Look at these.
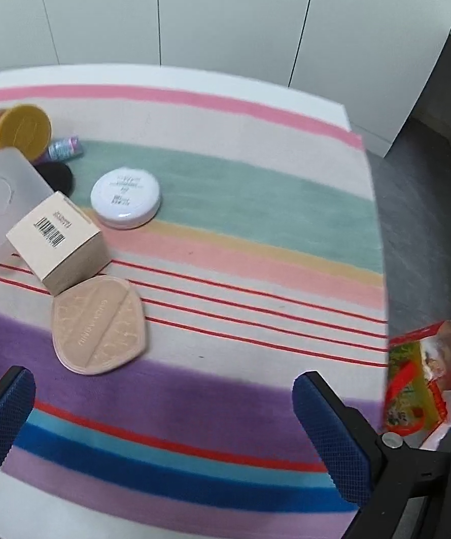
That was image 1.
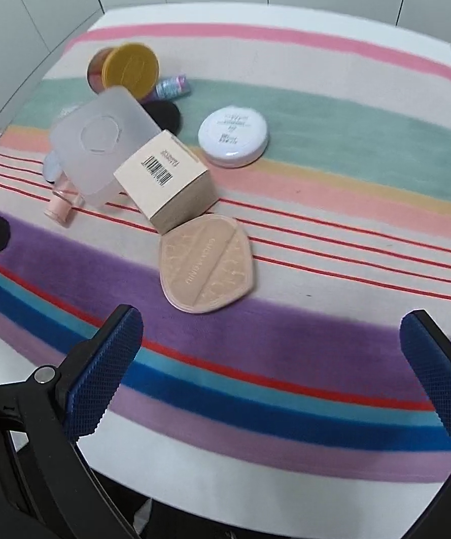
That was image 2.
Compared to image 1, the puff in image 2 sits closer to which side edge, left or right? Right
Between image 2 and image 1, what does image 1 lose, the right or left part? Left
